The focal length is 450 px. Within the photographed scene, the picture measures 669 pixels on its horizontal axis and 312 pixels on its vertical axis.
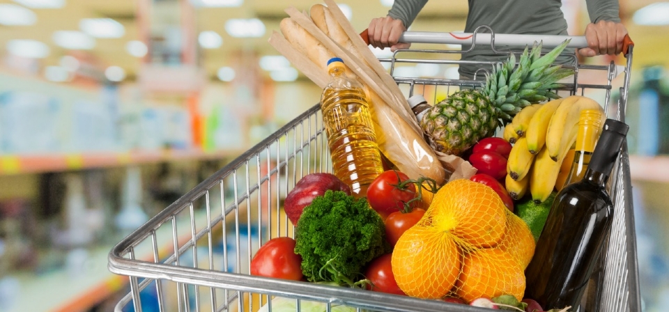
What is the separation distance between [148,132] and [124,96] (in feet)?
0.70

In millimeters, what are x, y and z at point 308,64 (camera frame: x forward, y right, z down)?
(1258, -73, -255)

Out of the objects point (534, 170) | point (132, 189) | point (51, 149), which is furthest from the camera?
point (132, 189)

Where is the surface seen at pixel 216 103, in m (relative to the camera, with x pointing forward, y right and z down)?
(3.16, -0.83, -0.37)

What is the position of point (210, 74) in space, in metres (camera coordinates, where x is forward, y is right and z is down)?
(3.58, -0.98, -0.65)

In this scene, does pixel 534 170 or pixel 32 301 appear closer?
pixel 534 170

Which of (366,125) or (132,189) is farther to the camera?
(132,189)

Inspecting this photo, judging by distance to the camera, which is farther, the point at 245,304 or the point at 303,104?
the point at 303,104

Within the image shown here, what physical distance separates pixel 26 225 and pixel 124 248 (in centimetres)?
134

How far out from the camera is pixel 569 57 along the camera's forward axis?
149 cm

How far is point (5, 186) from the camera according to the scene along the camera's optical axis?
1520mm

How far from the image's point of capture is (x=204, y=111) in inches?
111

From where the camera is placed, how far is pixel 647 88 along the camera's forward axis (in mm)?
2002

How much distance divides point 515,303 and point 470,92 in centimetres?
78

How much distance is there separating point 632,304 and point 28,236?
180 centimetres

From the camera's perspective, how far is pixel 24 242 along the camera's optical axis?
62.5 inches

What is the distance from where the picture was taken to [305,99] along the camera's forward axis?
163 inches

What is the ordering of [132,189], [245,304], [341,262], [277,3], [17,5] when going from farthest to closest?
[277,3]
[245,304]
[132,189]
[17,5]
[341,262]

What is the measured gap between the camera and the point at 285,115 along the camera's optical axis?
398cm

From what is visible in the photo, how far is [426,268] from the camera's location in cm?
62

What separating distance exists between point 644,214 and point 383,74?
1.57 m

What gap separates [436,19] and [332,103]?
263 centimetres

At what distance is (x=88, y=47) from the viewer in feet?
7.52
